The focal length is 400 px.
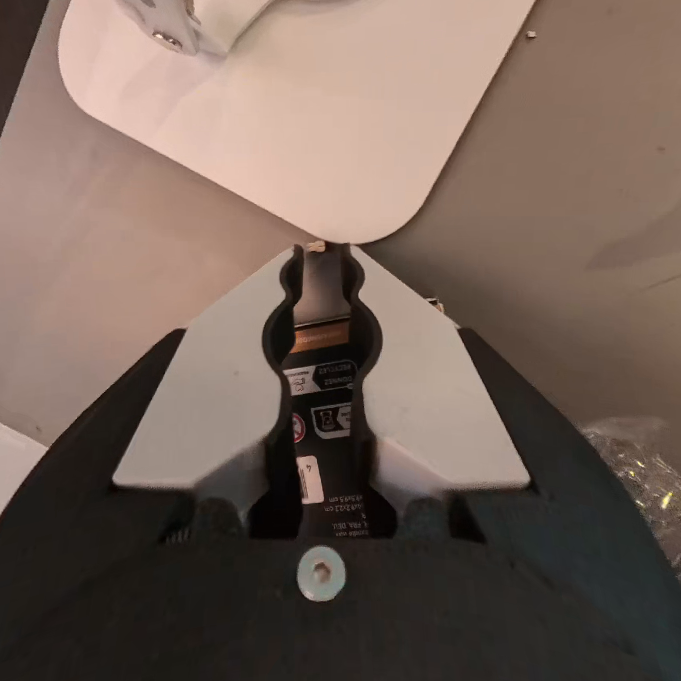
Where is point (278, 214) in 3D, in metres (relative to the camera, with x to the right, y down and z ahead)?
(-0.024, -0.050, 0.150)

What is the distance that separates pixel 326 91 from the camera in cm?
13.9

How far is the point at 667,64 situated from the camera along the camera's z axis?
124 millimetres

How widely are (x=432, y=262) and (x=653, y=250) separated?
0.232ft

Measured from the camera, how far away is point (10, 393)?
0.624ft

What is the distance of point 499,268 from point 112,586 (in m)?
0.137

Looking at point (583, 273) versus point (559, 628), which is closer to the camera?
point (559, 628)

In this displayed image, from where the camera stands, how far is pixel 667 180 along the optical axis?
0.429ft

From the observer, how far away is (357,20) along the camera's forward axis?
0.132m

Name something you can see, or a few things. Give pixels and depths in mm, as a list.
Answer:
- black labelled package (320,410): 142 mm

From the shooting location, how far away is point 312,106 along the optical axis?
14.1 cm

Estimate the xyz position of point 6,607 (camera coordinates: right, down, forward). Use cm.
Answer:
(-4.1, 3.2, 5.2)

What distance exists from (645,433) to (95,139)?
24.0 centimetres

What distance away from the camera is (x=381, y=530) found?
0.142 metres

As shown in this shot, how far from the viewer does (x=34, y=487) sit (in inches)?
2.51

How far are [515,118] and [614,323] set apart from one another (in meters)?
0.078

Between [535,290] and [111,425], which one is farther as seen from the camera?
[535,290]
